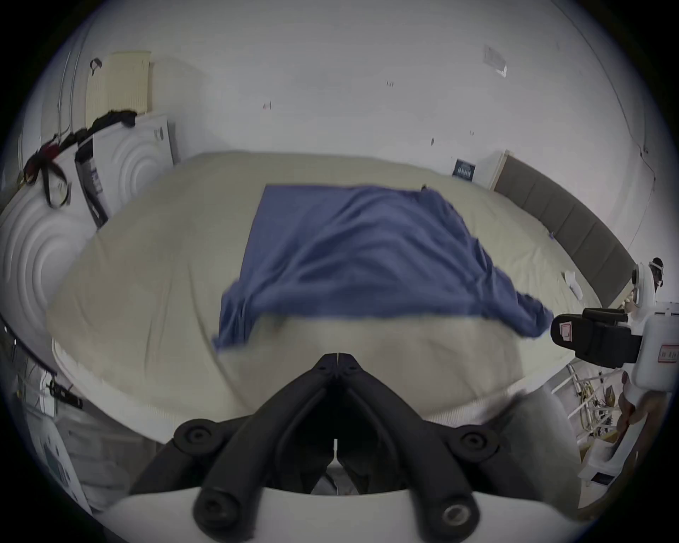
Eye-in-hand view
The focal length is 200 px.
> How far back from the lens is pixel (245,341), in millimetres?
About 218 millimetres from the camera.
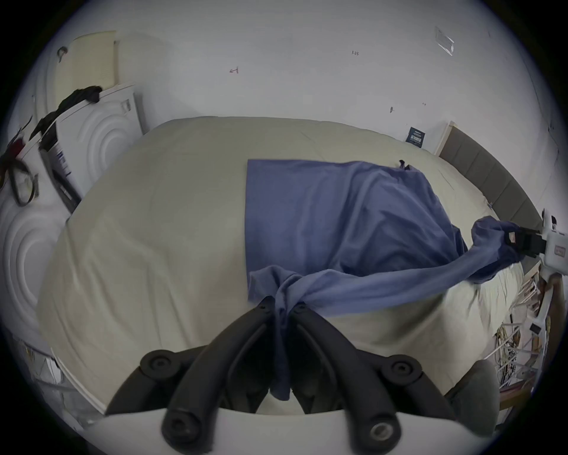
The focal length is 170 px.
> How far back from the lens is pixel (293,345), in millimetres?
About 80 millimetres from the camera.
